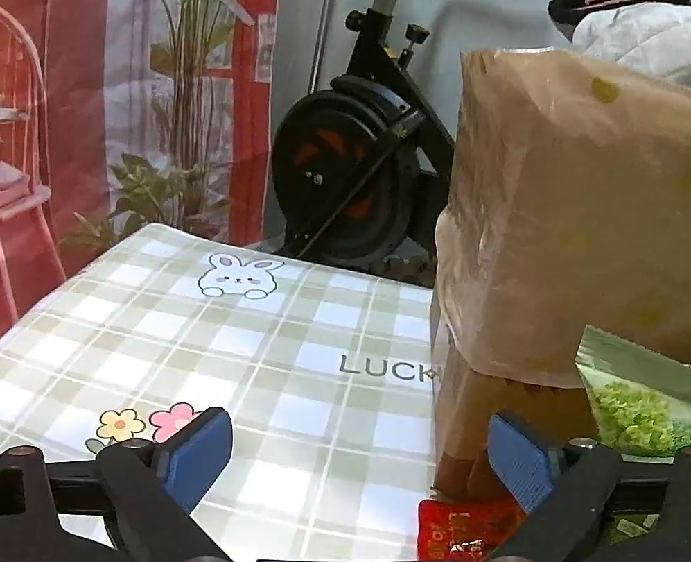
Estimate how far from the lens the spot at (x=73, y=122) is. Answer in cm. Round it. ~75 cm
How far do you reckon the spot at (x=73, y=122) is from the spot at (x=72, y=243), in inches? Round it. ~8 in
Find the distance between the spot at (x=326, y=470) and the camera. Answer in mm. ~280 mm
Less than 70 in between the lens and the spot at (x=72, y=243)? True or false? true
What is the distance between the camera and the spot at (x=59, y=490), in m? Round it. ~0.08 m
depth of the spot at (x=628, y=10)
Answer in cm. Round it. ~74 cm
